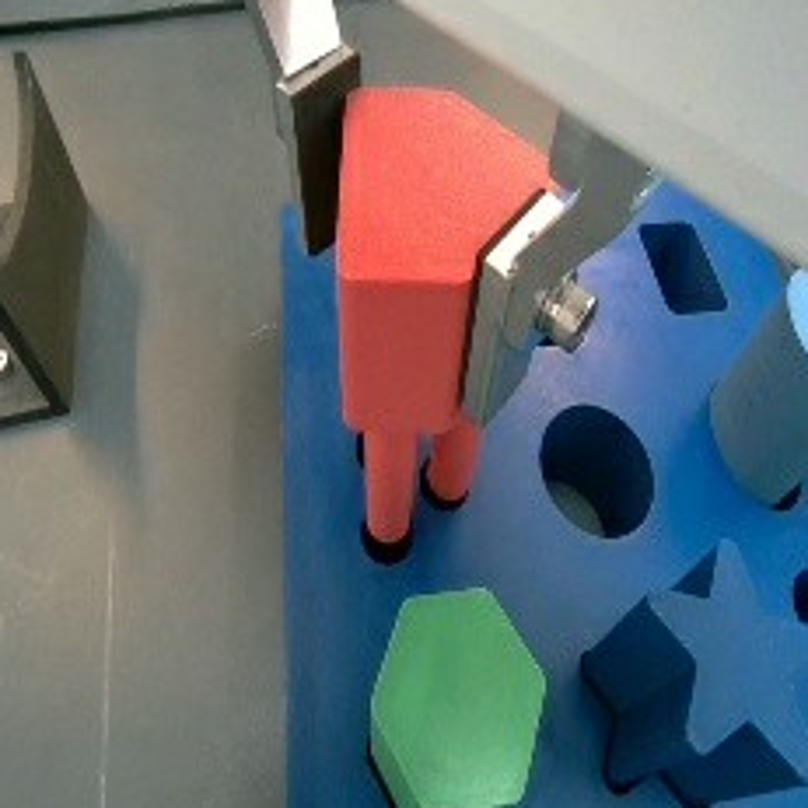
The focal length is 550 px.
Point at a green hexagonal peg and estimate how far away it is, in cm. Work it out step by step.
Position in the image: (459, 697)
Edges: (372, 710), (540, 710)
Size in pixels = 540 - 372 = 168 px
Real size ≈ 3.8 cm
Depth = focal length * real size / size in pixels = 550 * 3.8 / 168 = 12.4 cm
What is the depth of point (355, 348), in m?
0.12
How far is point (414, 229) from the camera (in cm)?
11.8
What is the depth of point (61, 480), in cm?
25.6
